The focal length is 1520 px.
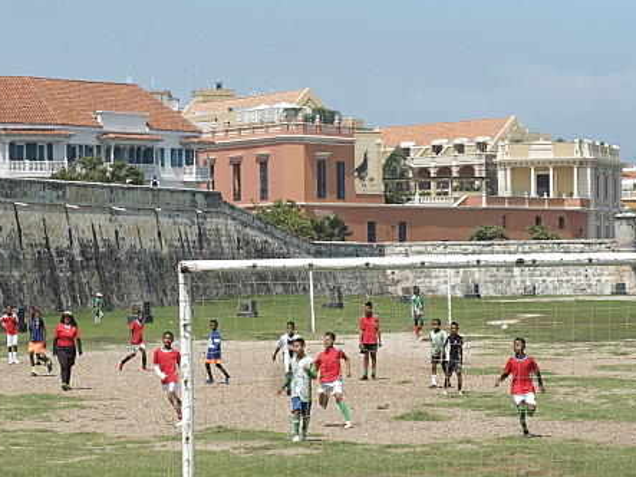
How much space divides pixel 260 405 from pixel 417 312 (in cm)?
1301

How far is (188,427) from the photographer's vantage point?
13.1m

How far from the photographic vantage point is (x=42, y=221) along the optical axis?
62.7 metres

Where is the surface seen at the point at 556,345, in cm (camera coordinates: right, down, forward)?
(573, 257, 3707)

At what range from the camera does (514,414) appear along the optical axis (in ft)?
84.7

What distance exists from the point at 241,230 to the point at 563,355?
127 ft

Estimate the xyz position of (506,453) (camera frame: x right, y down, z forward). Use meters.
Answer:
(2.61, 2.99, 21.44)

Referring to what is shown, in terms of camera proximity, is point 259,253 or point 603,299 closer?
point 603,299

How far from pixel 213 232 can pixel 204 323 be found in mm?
28340

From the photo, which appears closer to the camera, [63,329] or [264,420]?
[264,420]

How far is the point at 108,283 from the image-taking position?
65143mm

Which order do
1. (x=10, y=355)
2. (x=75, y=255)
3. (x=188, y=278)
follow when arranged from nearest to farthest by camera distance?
(x=188, y=278), (x=10, y=355), (x=75, y=255)

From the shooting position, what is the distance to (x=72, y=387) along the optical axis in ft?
105

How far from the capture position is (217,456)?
839 inches

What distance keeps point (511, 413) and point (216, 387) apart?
705 centimetres

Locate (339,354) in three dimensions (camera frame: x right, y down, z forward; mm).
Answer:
(333, 1814, 23971)

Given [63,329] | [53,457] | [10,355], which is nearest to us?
[53,457]

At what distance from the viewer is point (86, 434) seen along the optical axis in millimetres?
23905

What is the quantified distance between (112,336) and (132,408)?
72.3 ft

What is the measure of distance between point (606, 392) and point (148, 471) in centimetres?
1156

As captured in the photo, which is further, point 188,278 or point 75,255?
point 75,255

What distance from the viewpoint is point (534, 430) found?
23670 mm

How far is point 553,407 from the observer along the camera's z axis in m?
26.5
